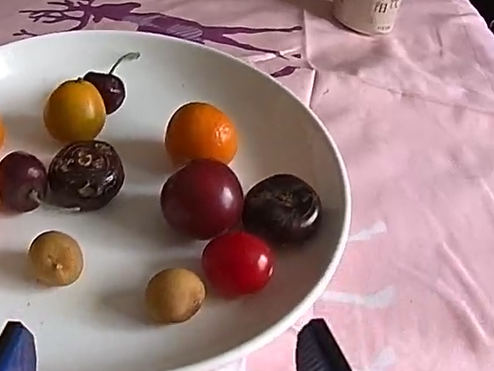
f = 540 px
**Question:** In a Cartesian frame with y pointing up over the image, would subtracting the y of the red tomato at (x=237, y=261) from the y of the dark passion fruit at (x=86, y=171) give a positive or negative number?
**Answer:** positive

**Question:** Tallying items from right to left across the image, does the red fruit at (x=203, y=198) get tallied before the dark passion fruit at (x=86, y=171)?
**Answer:** yes

**Question:** If x runs from the photo's left edge rightward, is the red tomato at (x=237, y=261)'s x minus the dark passion fruit at (x=86, y=171)'s x positive?
**Answer:** yes

